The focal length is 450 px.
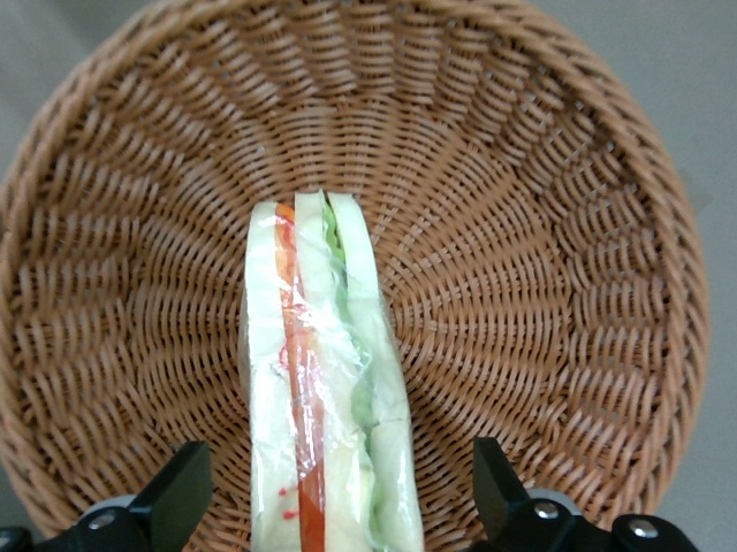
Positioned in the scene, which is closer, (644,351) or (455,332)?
(644,351)

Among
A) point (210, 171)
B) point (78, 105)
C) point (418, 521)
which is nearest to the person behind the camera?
point (418, 521)

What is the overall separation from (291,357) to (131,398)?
118 mm

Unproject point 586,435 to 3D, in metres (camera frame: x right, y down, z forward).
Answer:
(0.099, 0.070, 0.204)

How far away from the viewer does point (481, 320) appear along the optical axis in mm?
220

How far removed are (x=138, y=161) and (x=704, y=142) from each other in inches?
11.15

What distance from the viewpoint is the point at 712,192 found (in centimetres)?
23.6

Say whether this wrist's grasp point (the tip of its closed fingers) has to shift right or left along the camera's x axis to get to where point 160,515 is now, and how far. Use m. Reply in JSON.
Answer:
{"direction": "left", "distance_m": 0.041}

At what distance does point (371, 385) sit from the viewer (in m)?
0.14

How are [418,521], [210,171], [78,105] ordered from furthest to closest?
[210,171] > [78,105] > [418,521]

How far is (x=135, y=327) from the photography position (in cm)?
22.1

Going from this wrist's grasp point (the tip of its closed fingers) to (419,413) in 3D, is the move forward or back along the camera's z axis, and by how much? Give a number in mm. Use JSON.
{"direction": "forward", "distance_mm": 60}

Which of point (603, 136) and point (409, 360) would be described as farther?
point (409, 360)

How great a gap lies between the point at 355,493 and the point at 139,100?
17.4 cm

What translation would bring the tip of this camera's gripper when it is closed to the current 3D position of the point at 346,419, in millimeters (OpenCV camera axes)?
(4, -11, -28)

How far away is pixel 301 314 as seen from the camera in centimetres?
16.1

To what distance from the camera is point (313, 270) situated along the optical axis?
0.17m

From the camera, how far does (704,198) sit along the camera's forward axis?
236 millimetres

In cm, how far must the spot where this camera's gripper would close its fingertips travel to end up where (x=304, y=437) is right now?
3.3

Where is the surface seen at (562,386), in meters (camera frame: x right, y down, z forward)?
(0.095, 0.052, 0.221)

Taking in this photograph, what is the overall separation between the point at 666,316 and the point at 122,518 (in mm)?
201

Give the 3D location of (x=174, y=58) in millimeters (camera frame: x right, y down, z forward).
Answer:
(-80, -92, 181)

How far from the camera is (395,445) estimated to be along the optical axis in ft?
0.44

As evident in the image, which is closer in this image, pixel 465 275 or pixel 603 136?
pixel 603 136

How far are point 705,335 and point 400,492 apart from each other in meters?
0.14

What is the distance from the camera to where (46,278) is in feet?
0.62

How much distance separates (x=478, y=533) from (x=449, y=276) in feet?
0.41
